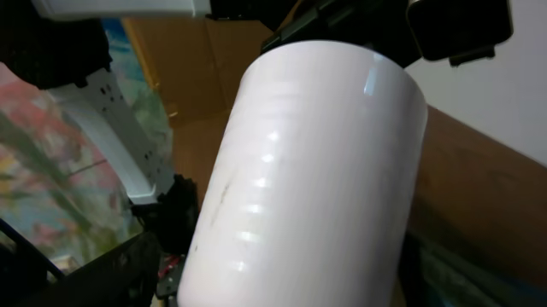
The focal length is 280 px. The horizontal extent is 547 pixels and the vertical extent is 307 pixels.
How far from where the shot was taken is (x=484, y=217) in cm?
49.8

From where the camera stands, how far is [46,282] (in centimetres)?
17.4

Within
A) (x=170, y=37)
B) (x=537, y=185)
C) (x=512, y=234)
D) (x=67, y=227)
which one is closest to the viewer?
(x=512, y=234)

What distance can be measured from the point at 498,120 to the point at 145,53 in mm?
963

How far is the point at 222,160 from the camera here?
85mm

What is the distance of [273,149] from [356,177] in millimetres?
22

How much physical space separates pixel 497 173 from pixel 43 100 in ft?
4.079

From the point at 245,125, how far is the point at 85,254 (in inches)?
58.25

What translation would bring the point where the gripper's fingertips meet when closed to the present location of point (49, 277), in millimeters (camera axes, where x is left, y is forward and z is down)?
(146, 87, 48)

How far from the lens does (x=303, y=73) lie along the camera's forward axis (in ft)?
0.254

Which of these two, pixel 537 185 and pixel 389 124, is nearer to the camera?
pixel 389 124

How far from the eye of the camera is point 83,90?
31.6 cm

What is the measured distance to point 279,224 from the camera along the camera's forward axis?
0.217 ft

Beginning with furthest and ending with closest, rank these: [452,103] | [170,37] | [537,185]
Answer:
[170,37] > [452,103] > [537,185]

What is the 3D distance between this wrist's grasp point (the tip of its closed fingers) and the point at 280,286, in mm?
34

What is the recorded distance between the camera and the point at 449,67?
74.0 cm

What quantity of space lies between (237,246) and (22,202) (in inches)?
52.51

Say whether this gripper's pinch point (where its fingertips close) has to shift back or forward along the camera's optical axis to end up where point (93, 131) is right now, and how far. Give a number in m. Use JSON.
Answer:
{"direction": "forward", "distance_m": 0.254}

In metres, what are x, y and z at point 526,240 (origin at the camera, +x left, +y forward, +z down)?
(-0.418, 0.451, 0.146)

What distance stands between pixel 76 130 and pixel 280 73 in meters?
1.086

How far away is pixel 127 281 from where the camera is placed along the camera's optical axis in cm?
7.6

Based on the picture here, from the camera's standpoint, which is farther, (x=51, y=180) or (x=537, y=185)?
(x=51, y=180)

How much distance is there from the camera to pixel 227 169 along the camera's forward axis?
80mm

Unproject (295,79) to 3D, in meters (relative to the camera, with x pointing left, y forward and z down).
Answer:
(-0.007, 0.078, -0.020)

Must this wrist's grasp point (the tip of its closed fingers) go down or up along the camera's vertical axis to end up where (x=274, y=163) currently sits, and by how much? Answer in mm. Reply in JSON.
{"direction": "up", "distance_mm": 32}

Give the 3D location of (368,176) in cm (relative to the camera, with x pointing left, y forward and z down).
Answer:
(-2.5, 7.0, 0.6)

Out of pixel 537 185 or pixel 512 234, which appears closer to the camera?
pixel 512 234
